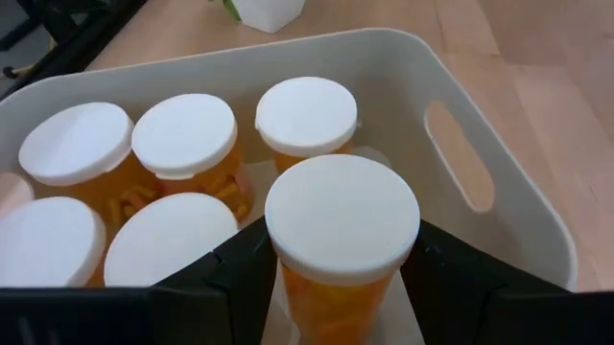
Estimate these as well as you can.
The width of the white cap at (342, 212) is 4 cm.
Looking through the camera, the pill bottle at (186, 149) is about 14 cm away.
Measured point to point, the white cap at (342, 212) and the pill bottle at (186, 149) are 8 cm apart.
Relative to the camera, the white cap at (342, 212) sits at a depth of 9 cm.
